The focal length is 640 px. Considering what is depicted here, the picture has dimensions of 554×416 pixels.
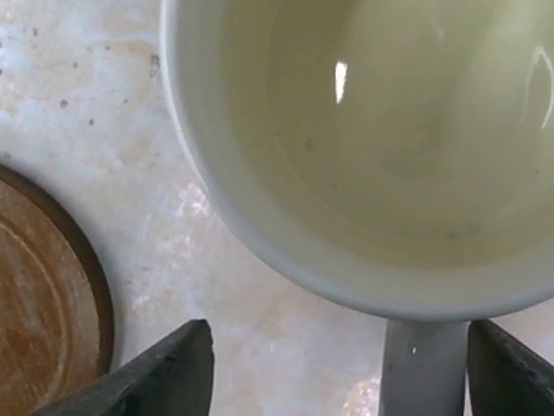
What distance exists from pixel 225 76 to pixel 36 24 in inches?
4.64

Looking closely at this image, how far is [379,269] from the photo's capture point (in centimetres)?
10.9

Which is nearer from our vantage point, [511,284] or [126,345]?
[511,284]

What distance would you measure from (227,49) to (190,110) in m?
0.016

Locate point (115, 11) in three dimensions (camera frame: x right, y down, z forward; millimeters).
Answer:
(-48, -59, 204)

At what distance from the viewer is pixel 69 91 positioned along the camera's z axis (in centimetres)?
21.0

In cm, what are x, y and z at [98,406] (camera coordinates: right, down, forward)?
(-2.5, 2.9, 9.5)

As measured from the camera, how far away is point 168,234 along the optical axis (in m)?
0.211

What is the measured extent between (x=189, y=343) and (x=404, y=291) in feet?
0.150

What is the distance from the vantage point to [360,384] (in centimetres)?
20.7

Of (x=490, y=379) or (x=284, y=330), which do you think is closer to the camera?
(x=490, y=379)

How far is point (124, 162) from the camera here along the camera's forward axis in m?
0.210

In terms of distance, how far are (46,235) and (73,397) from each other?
0.115 meters

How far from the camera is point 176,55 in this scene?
10.7cm

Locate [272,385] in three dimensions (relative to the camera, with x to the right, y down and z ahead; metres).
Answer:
(-0.001, 0.059, 0.212)

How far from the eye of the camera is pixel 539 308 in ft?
0.635

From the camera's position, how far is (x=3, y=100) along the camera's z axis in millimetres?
214

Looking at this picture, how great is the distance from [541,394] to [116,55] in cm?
16.2

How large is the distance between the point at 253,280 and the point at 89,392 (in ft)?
0.352

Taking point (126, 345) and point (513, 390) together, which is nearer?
point (513, 390)

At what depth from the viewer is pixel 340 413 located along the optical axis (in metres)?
0.209
